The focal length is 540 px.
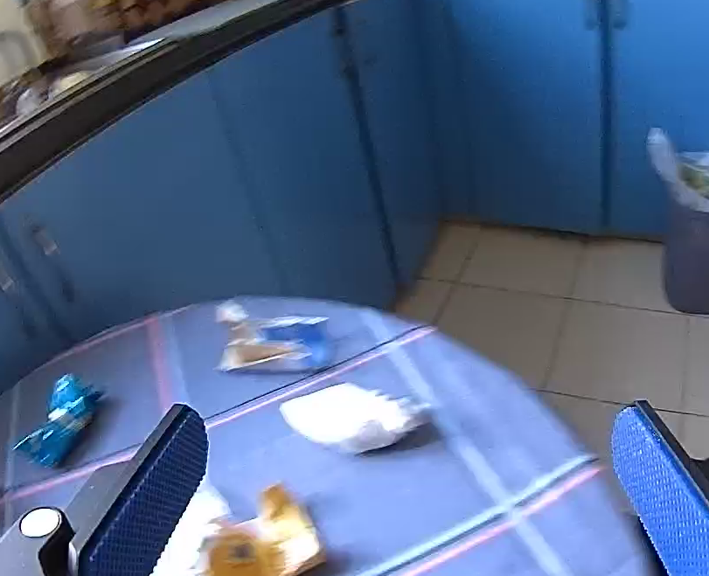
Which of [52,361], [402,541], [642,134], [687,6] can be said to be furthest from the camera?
[642,134]

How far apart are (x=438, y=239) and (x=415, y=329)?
1170mm

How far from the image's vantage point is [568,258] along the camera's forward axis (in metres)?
1.360

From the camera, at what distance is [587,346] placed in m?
1.116

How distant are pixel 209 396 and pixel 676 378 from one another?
98.1 cm

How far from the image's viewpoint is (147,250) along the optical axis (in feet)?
2.156

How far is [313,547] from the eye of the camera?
0.265 m

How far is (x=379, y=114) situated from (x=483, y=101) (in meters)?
0.330

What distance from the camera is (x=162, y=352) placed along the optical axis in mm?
446

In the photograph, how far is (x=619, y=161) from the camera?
1195 millimetres

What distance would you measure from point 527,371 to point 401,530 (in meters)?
0.895

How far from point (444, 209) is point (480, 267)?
22.3 centimetres

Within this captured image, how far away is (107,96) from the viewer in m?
0.566

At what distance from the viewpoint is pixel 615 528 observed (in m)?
0.247

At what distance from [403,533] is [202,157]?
591 mm

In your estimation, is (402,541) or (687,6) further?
(687,6)

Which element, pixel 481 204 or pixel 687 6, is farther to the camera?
pixel 481 204

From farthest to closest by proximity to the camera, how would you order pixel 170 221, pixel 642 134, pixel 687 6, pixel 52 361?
pixel 642 134
pixel 687 6
pixel 170 221
pixel 52 361

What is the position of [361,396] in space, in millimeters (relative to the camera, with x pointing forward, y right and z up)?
(329, 4, -67)

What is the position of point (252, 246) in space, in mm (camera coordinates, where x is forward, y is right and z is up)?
(843, -162, 65)

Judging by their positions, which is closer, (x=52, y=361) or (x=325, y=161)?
(x=52, y=361)

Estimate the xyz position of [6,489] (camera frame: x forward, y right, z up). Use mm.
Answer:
(352, -288, -164)

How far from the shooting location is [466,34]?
118.3 centimetres
